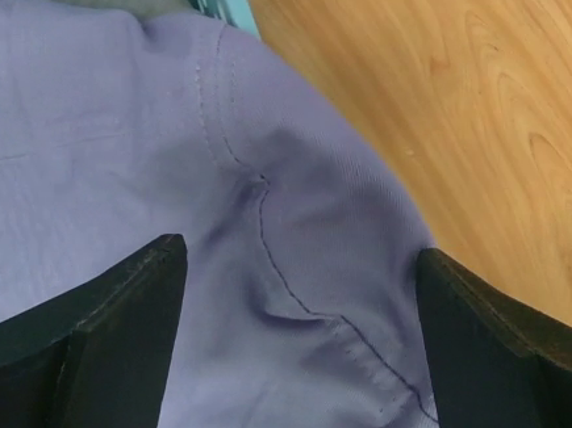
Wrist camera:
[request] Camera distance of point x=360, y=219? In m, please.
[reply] Roughly 0.146m from the viewpoint.
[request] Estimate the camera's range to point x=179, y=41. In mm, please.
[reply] 157mm from the camera.
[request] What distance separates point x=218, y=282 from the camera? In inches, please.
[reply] Around 6.4in.
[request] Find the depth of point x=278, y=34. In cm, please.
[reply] 23.9cm from the camera.
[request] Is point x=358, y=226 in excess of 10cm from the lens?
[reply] Yes.
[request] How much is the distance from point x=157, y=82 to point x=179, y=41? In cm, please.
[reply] Estimated: 1.3cm.
